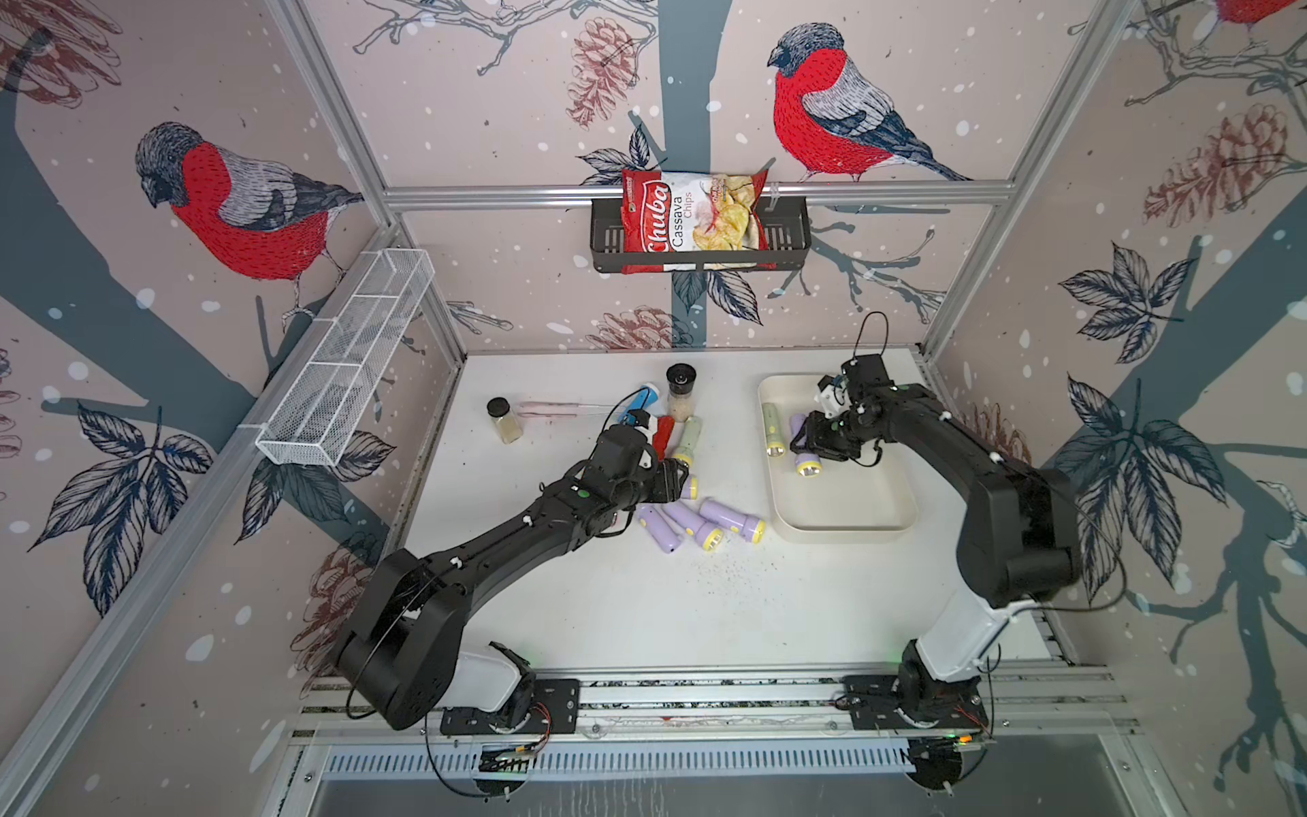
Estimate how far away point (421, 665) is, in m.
0.414
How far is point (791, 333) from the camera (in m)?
1.239
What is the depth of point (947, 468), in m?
0.576
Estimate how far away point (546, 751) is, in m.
0.713
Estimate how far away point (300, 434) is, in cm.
69.7
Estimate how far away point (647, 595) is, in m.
0.857
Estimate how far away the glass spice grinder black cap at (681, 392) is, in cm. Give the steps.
Edges: (681, 363), (681, 421)
Physical span ≈ 13.0 cm
Apparent span = 421 − 363 = 58 px
Focal length ≈ 490 px
Distance from the camera = focal length × physical span / apparent span = 490 × 13.0 / 58 = 109.8 cm
